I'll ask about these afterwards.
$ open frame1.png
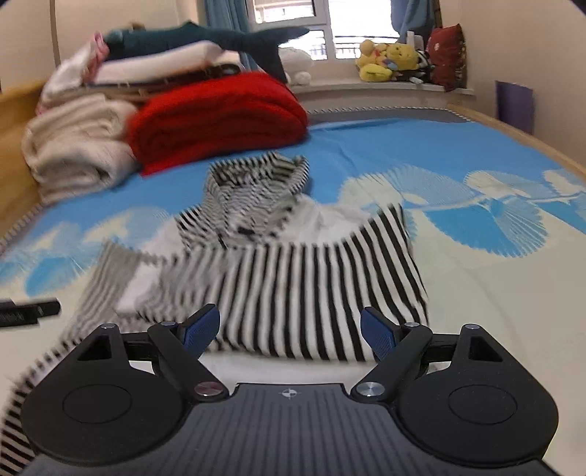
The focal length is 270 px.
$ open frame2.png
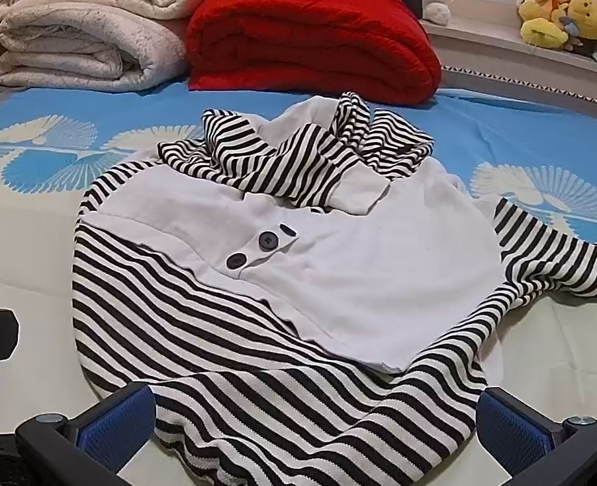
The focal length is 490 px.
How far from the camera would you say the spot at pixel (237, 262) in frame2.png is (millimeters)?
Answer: The depth is 476 millimeters.
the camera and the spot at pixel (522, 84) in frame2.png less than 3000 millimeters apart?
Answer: Yep.
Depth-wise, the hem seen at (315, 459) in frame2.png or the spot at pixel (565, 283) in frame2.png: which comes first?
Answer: That would be the hem seen at (315, 459) in frame2.png.
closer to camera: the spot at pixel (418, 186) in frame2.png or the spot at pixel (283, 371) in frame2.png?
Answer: Pretty sure it's the spot at pixel (283, 371) in frame2.png.
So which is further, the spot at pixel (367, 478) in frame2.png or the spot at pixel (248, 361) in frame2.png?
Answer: My answer is the spot at pixel (248, 361) in frame2.png.
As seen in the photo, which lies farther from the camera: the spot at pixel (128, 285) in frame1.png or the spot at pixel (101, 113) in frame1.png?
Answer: the spot at pixel (101, 113) in frame1.png
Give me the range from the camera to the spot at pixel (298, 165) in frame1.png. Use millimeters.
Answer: 556 millimeters, roughly.
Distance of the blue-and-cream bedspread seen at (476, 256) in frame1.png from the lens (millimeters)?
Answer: I'd say 309 millimeters.
